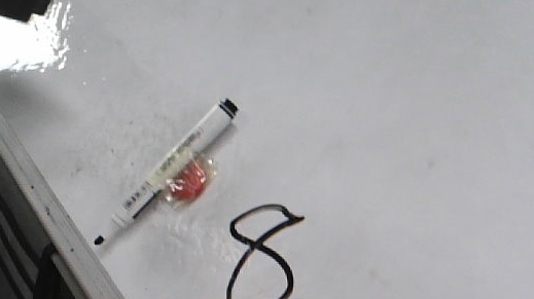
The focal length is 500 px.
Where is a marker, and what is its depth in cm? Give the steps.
Position in the image: (216, 120)
Edges: (94, 243), (233, 104)
Size in pixels = √((233 - 94)² + (243 - 104)²) = 197 px
Physical size ≈ 13.9 cm
Depth = focal length · physical size / size in pixels = 500 · 13.9 / 197 = 35.3 cm
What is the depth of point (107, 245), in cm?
36.9
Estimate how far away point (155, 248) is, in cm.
35.5
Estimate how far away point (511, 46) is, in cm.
32.1
